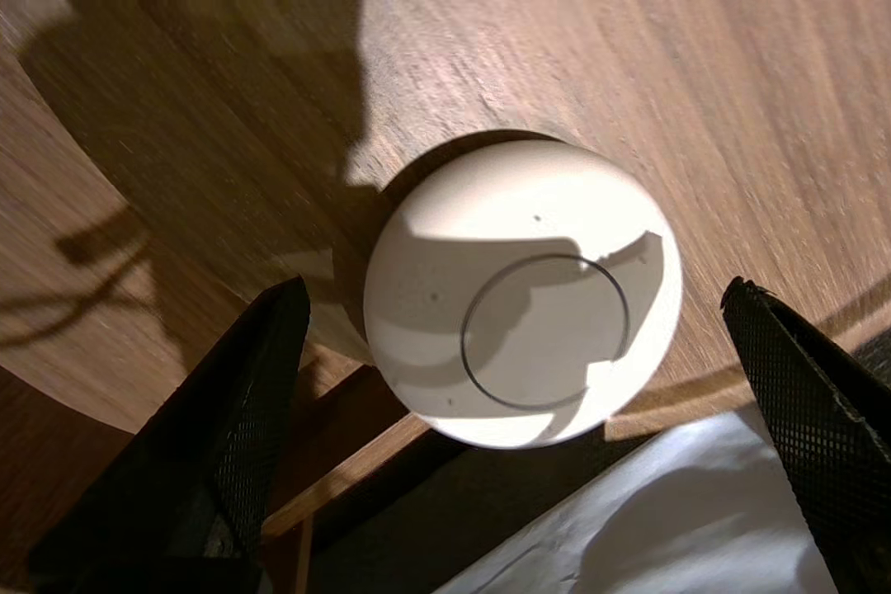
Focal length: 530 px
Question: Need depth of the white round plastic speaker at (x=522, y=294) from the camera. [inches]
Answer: 6.6

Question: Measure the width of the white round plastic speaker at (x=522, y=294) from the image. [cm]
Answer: 10.3

